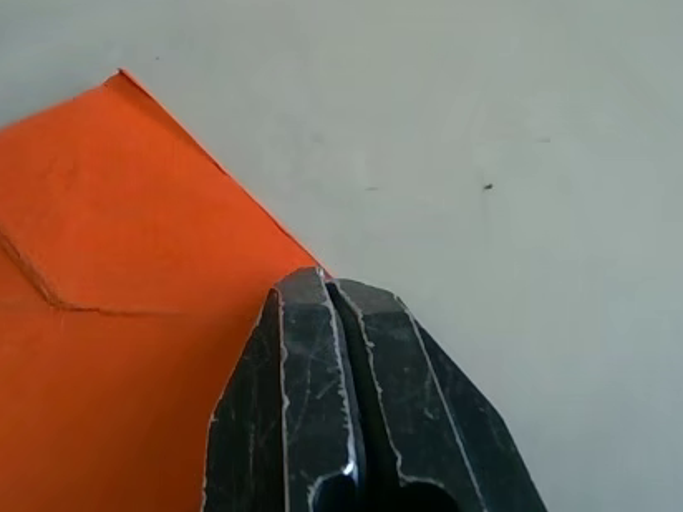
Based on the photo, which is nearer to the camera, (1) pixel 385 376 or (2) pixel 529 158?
(1) pixel 385 376

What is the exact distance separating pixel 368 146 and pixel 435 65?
0.03m

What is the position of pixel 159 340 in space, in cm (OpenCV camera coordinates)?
(-2.8, 1.3, 9.9)

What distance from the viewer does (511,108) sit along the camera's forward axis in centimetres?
13.4

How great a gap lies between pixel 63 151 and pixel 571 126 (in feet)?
0.32

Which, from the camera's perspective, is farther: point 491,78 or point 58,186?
point 491,78

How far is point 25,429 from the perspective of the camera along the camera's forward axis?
0.297 feet

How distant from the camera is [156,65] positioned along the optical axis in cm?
12.9

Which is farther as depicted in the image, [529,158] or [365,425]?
[529,158]

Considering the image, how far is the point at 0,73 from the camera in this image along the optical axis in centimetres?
12.3

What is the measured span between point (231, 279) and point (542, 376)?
2.00 inches

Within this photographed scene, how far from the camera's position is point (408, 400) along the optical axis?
0.07 metres

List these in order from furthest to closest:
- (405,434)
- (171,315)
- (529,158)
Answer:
(529,158) > (171,315) > (405,434)

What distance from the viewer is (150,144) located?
11.7cm

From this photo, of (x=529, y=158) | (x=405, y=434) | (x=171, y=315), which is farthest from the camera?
(x=529, y=158)

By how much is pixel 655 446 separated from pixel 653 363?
14 mm

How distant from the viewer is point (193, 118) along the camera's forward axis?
123mm

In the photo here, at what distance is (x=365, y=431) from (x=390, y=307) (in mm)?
23

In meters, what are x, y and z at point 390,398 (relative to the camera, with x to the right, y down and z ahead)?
(0.005, 0.014, 0.066)

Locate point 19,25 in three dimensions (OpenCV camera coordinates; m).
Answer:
(-0.069, -0.049, 0.130)

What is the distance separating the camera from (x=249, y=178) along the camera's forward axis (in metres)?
0.12

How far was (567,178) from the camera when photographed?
12.6 cm
